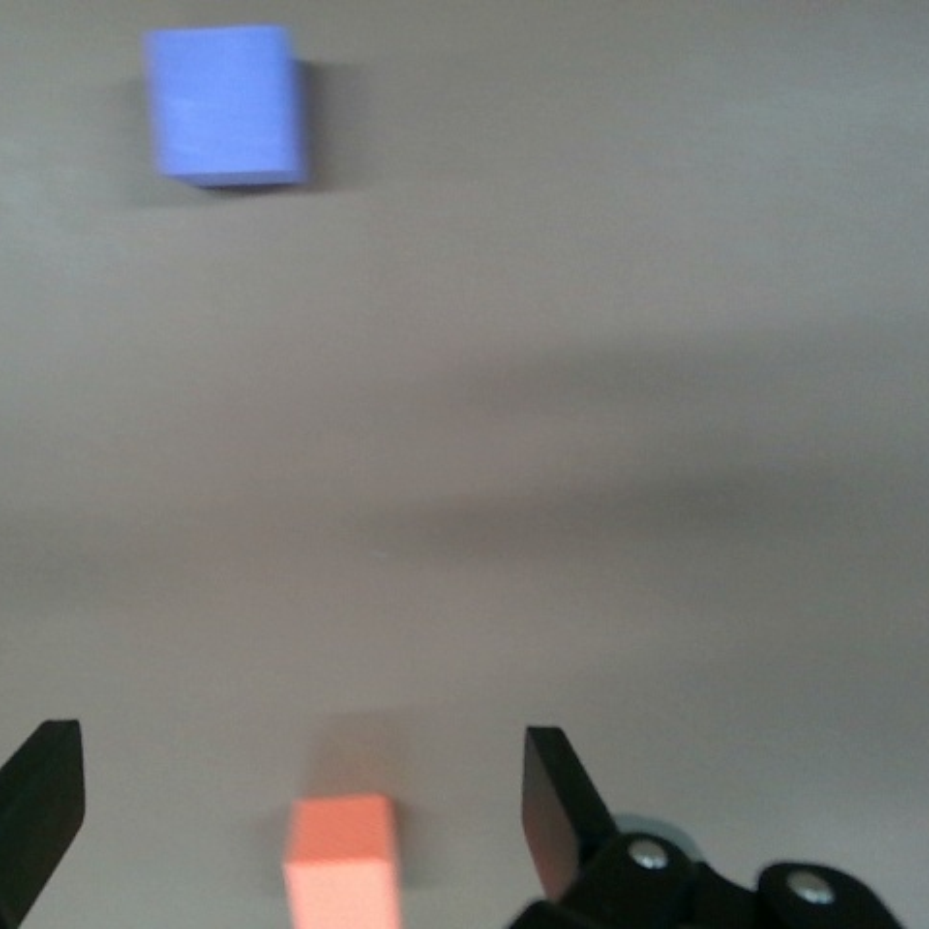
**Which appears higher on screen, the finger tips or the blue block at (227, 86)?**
The blue block at (227, 86).

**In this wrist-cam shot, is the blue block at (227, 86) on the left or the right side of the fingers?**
Left.

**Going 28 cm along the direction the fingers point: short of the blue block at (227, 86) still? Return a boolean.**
False

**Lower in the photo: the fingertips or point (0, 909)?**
Point (0, 909).

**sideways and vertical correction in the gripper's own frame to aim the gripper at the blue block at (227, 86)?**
Left: 4.6 cm, then up: 20.8 cm.

